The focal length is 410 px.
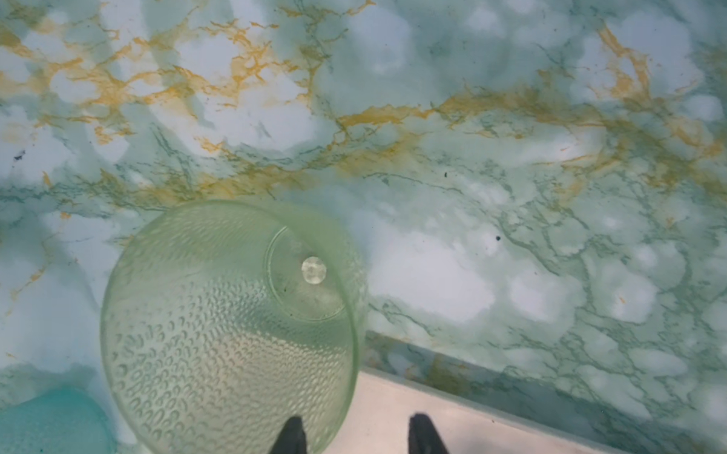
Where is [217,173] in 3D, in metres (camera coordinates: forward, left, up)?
(0.214, 0.078, 0.027)

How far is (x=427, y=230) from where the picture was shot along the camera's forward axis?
0.202 m

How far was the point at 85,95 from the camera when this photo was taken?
0.720 ft

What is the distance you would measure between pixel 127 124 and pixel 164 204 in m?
0.046

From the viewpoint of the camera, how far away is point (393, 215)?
8.01 inches

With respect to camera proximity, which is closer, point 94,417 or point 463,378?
point 463,378

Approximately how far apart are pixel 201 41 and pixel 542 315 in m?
0.215

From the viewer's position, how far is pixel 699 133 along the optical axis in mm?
181

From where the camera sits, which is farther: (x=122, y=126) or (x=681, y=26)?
(x=122, y=126)

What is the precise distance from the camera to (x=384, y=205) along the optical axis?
0.203 meters

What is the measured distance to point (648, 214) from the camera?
0.187 m

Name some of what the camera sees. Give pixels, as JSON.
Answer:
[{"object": "pale green glass", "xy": [220, 330]}]

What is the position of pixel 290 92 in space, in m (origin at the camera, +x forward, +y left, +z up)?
(0.204, 0.037, 0.065)

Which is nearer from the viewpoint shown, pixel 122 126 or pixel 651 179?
pixel 651 179

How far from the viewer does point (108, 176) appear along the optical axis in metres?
0.223

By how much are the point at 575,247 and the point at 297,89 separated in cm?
15.1

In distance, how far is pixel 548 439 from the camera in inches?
7.94

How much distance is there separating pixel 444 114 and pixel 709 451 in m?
0.189
